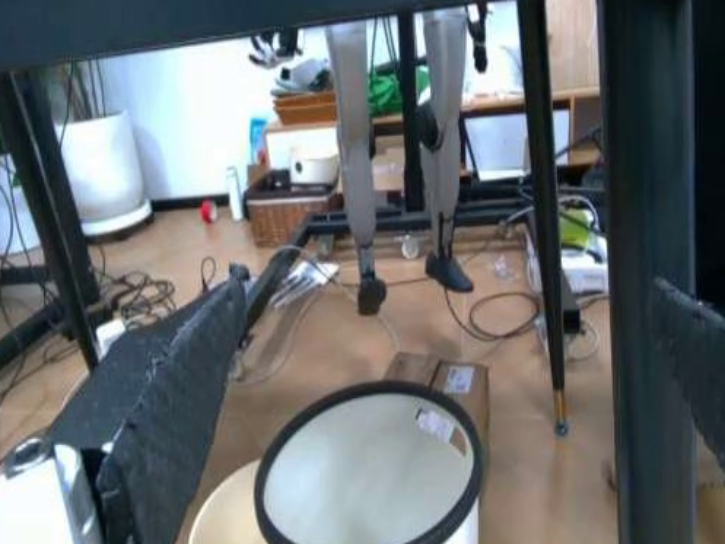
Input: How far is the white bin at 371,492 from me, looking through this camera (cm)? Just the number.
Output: 58.8
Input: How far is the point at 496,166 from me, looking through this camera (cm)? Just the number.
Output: 242.1
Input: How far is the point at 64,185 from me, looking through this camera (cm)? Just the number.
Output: 192.0
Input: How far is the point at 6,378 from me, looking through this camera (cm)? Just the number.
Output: 164.2
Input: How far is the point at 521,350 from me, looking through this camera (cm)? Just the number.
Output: 137.9
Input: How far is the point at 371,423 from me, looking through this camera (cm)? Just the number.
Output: 57.1
